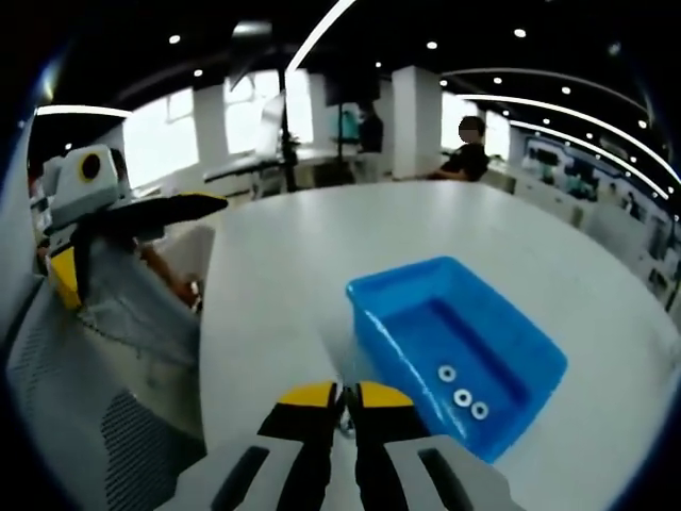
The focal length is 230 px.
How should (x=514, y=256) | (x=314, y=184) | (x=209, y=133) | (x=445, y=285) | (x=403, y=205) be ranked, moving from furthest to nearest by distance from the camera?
(x=209, y=133), (x=314, y=184), (x=403, y=205), (x=514, y=256), (x=445, y=285)

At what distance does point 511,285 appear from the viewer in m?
0.259

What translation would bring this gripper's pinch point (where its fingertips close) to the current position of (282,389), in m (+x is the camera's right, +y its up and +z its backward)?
(-0.053, -0.032, -0.033)

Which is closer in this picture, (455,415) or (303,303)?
(455,415)

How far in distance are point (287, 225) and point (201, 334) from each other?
29.2 cm

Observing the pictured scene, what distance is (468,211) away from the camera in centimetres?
52.1

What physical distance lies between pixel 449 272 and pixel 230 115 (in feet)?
13.766

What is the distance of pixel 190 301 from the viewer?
31.84 inches

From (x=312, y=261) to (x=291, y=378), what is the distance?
18.3cm

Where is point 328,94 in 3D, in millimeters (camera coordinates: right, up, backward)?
(-135, 1531, -1496)

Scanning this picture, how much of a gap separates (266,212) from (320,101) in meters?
3.884

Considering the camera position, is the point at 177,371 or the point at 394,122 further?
the point at 394,122

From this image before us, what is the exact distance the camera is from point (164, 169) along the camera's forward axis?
270.3cm

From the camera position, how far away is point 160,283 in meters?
0.183

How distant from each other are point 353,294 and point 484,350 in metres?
0.138

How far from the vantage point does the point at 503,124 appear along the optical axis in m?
3.705

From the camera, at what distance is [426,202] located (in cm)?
56.7

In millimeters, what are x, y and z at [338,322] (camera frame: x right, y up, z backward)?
(-5, -50, -222)

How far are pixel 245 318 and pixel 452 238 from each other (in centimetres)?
36.2

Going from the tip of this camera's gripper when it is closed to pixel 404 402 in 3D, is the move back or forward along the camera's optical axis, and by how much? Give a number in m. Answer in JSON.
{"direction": "back", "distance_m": 0.045}

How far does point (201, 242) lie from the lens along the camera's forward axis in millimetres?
893

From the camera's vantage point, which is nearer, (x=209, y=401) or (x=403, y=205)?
(x=209, y=401)

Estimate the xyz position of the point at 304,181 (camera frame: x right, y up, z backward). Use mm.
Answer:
(-469, 1085, -2529)

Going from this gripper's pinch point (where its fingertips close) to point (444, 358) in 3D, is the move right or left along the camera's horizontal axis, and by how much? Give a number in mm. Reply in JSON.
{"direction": "right", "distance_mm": 86}

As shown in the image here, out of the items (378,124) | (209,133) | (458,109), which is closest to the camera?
(378,124)

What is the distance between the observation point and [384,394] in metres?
0.091

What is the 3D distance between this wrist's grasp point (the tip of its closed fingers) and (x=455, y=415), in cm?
9.5
